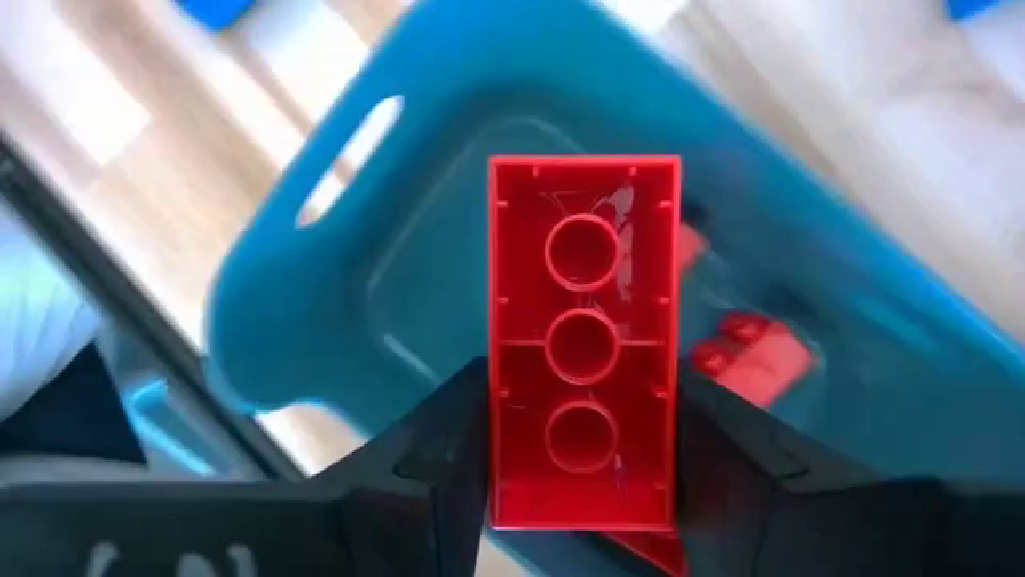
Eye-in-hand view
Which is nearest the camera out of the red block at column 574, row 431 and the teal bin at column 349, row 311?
the red block

